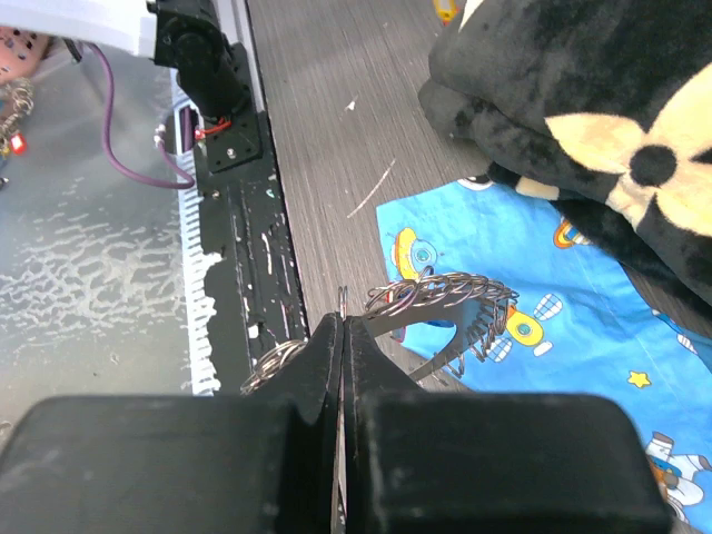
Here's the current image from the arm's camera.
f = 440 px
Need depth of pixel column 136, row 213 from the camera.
54.0 centimeters.
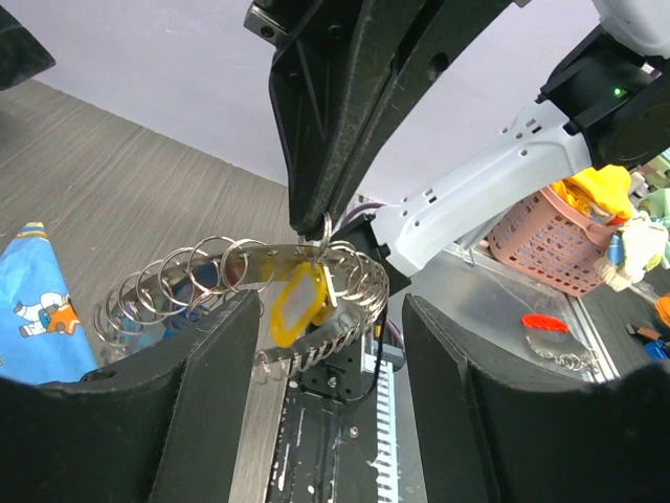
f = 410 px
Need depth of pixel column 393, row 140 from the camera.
68.7 centimeters.
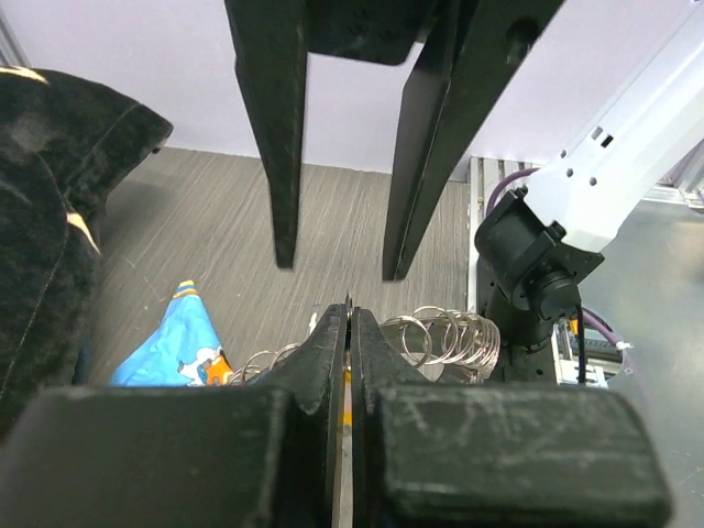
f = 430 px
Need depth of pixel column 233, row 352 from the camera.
41.8 centimeters.
